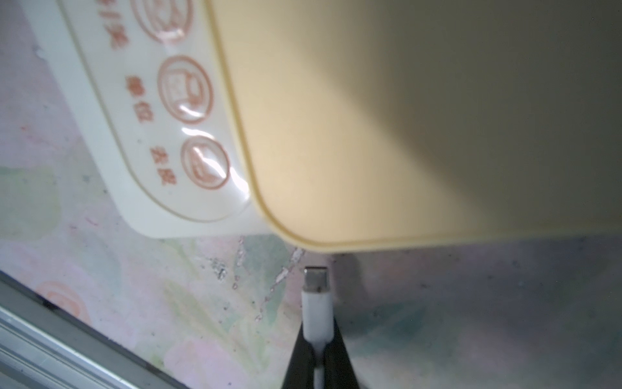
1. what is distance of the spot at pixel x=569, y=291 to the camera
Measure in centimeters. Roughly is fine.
7cm
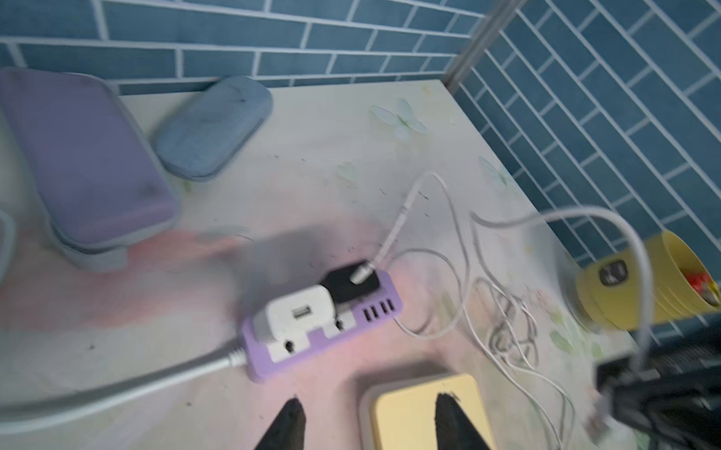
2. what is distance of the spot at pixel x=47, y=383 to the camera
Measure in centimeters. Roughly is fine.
20cm
